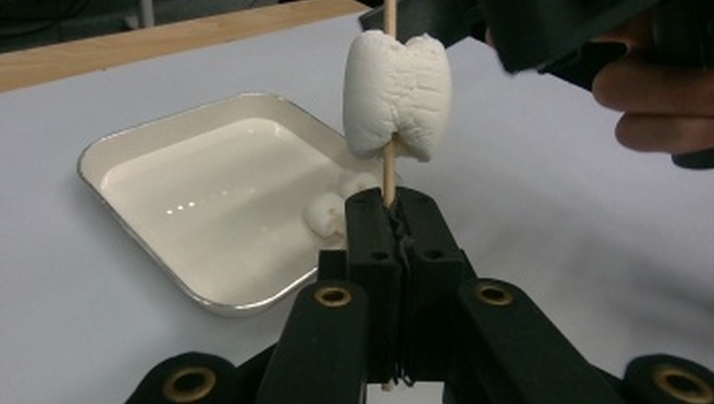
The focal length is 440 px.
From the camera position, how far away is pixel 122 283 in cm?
20.9

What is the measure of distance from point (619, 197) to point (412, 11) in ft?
0.900

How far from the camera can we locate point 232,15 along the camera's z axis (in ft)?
1.697

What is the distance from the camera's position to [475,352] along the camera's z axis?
0.063 metres

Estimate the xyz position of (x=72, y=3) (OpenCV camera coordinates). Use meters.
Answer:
(-1.177, -0.820, 1.789)

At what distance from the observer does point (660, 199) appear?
0.361 metres

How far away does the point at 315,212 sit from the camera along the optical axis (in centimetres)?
25.2

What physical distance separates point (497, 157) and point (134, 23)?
1817mm

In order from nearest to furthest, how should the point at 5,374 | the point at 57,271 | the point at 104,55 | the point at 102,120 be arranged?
the point at 5,374 → the point at 57,271 → the point at 102,120 → the point at 104,55

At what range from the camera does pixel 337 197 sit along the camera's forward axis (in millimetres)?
262

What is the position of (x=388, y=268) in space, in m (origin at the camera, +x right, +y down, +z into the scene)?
(0.005, 0.011, 0.075)

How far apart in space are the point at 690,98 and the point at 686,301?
0.172 m

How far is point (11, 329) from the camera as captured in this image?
7.13 inches

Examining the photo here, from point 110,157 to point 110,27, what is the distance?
1789 millimetres

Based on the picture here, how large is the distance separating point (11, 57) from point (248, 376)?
0.440 metres

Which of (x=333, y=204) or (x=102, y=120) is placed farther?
(x=102, y=120)

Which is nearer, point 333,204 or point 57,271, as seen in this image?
point 57,271

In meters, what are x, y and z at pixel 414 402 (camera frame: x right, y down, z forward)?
(0.026, 0.090, 0.194)

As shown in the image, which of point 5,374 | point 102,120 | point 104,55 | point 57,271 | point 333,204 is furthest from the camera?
point 104,55

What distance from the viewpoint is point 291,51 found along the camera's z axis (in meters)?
0.429

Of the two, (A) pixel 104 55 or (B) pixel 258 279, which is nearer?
(B) pixel 258 279

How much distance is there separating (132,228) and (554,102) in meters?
0.413

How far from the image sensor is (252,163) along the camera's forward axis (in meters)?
0.292
